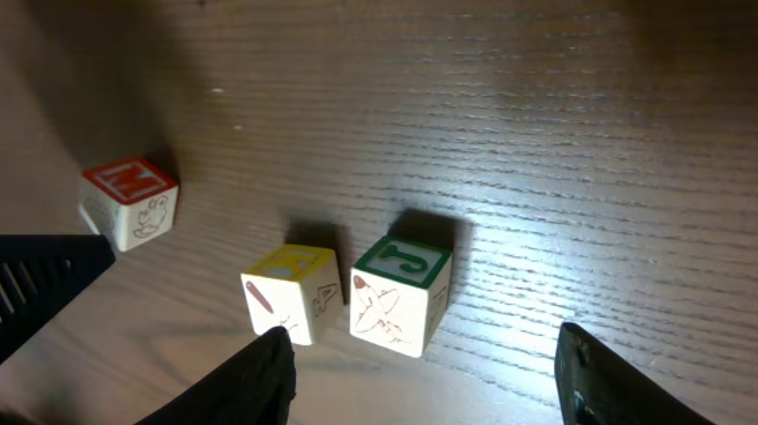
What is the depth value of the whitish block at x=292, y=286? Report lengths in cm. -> It's about 17.0 cm away.
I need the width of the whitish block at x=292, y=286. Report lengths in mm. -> Somewhere near 39 mm.
